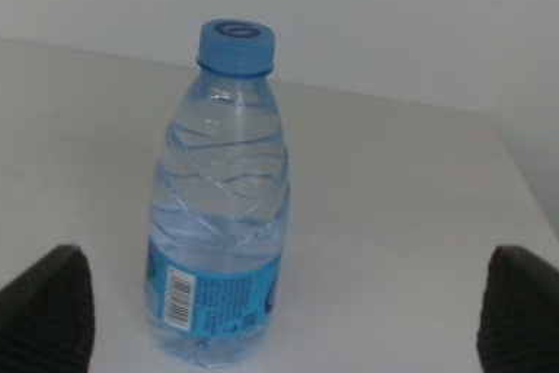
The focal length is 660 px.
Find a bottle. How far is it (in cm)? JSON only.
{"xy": [220, 197], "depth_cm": 27.7}
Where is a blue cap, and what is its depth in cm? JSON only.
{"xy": [236, 41], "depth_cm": 26.7}
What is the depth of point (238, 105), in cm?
27.3
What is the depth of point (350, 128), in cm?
58.5
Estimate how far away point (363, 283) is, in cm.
39.3
